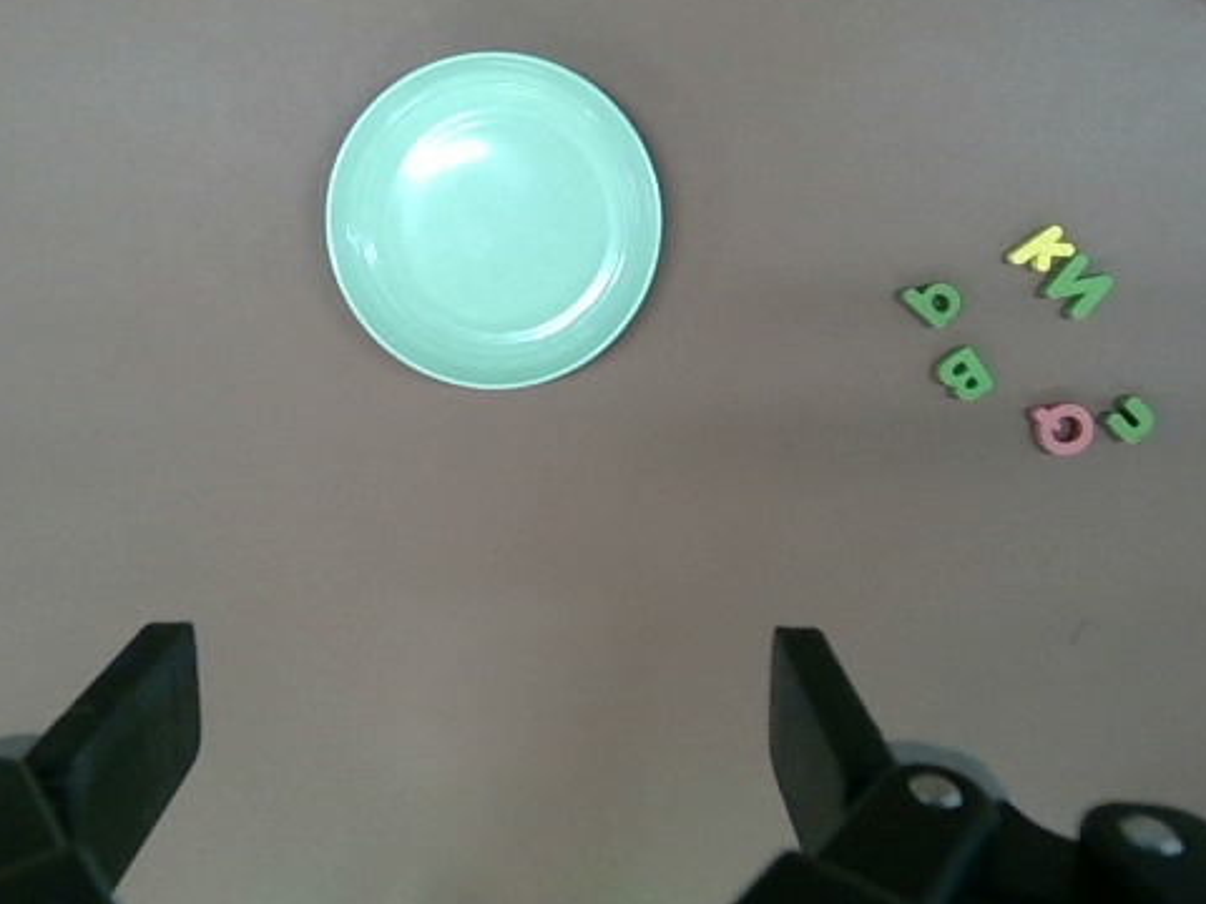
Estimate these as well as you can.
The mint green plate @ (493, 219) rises 2.0 cm from the table.
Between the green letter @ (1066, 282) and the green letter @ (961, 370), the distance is 8.1 cm.
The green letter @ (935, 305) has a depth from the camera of 60.0 cm.
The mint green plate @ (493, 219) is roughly 19.8 cm across.
